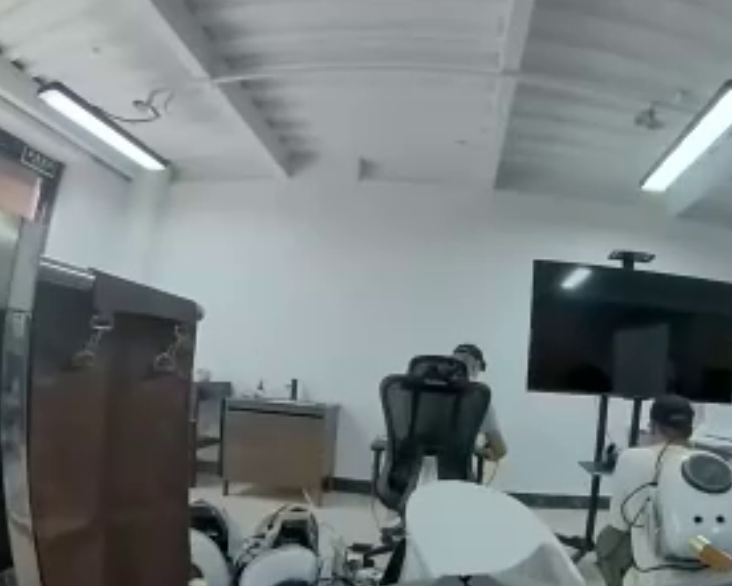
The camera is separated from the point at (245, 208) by 3.75 m.
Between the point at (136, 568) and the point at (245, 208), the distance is 3.59 m.
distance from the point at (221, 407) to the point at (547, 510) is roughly 2.67 m
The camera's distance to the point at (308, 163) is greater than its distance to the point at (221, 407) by 0.84 m.
